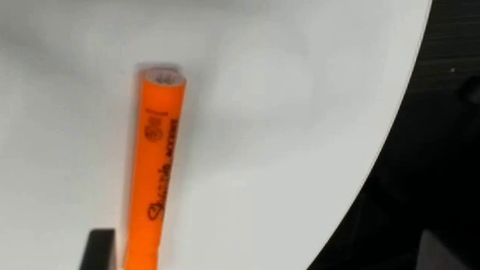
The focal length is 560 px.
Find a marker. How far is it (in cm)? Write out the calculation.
Pixel: (152, 177)
Opposite edges: (131, 177), (169, 180)
Size in the image = sqrt((169 - 131)**2 + (180 - 177)**2) = 38 px
Physical size ~ 1.7 cm
Distance from the camera = focal length * physical size / size in the image = 560 * 1.7 / 38 = 25.1 cm
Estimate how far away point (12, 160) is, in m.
0.251
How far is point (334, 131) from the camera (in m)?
0.275
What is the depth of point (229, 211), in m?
0.292
